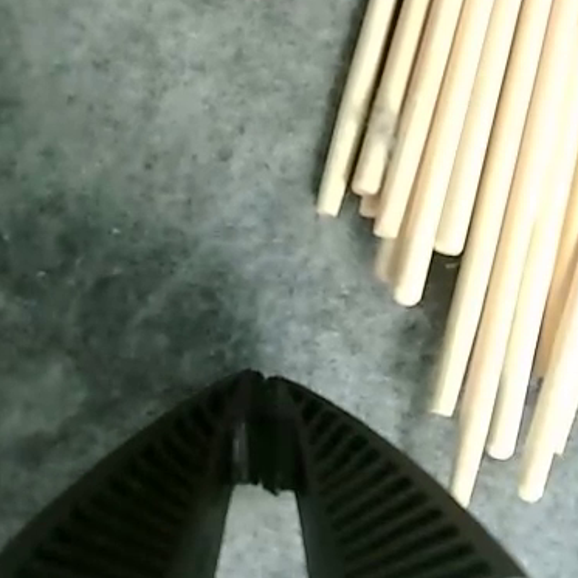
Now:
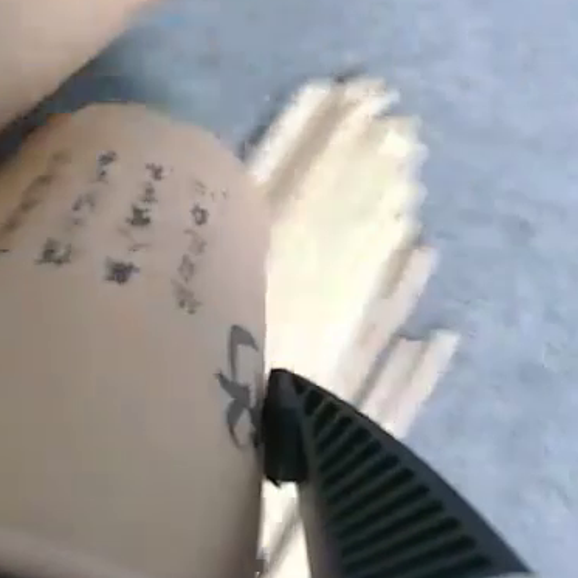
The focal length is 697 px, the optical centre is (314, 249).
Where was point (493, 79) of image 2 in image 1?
out of view
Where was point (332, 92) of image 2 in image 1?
out of view
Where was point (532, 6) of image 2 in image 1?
out of view
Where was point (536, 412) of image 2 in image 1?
out of view
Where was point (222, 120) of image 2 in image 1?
out of view
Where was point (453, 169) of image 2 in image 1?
out of view
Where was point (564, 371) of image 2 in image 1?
out of view
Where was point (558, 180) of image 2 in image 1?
out of view
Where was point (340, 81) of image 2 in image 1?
out of view
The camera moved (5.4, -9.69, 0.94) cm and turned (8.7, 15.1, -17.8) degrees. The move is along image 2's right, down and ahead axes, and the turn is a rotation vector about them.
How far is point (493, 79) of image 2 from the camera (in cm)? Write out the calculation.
Match in image 1: out of view, so can't triangulate
Depth by eye: about 24.5 cm
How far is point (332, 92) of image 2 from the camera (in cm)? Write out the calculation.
Match in image 1: out of view, so can't triangulate
Depth by eye: about 20.7 cm
